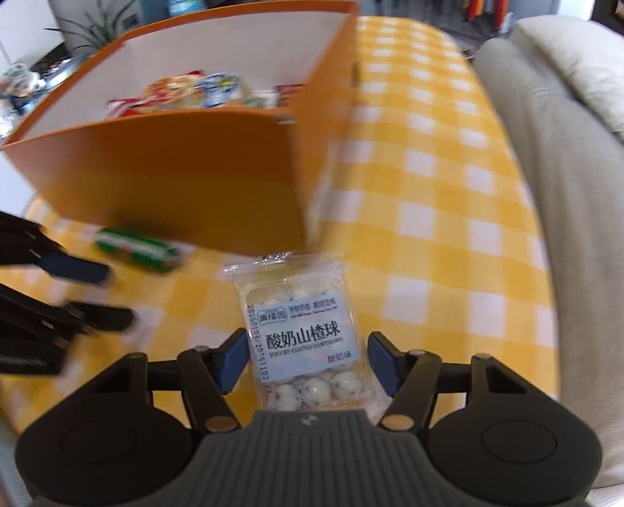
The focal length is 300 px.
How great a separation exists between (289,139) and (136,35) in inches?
13.15

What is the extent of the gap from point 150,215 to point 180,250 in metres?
0.037

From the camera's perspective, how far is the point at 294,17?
0.221m

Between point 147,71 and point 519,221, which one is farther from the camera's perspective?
point 147,71

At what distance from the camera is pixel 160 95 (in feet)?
0.832

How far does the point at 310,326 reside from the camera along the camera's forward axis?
132 millimetres

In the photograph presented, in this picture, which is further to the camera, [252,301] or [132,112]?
[132,112]

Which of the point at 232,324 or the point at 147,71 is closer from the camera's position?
the point at 232,324

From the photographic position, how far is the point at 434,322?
169 millimetres

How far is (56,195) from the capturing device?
194 millimetres

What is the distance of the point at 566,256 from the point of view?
0.275 m

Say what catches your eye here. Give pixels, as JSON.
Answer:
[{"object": "clear yogurt hawthorn ball packet", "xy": [301, 336]}]

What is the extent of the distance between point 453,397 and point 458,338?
0.126 feet

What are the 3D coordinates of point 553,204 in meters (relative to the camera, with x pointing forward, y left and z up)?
(0.314, -0.333, 0.072)

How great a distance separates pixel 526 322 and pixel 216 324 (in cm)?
20.5

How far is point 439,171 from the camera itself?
0.760 feet

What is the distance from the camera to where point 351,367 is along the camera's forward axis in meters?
0.127

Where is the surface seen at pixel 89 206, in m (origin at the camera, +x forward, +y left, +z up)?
(0.194, 0.180, 0.040)
